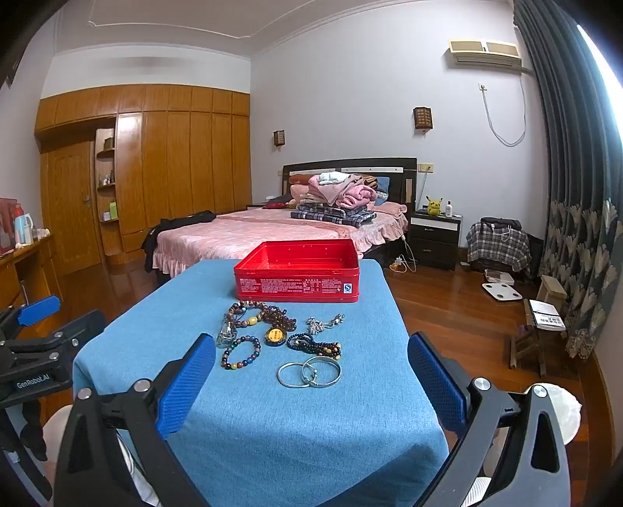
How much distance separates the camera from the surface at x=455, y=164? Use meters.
about 1.94 metres

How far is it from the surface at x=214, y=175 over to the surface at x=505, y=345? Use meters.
about 3.99 metres

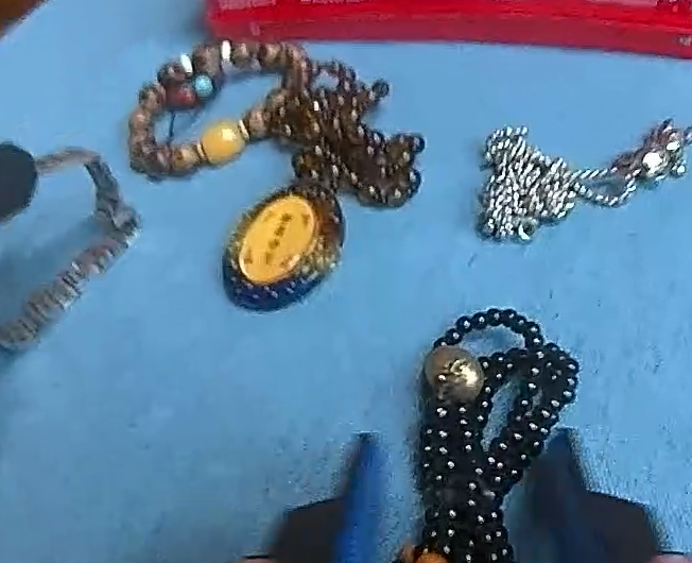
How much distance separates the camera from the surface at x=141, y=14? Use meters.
about 0.36 metres

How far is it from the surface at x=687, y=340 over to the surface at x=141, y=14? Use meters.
about 0.35 metres

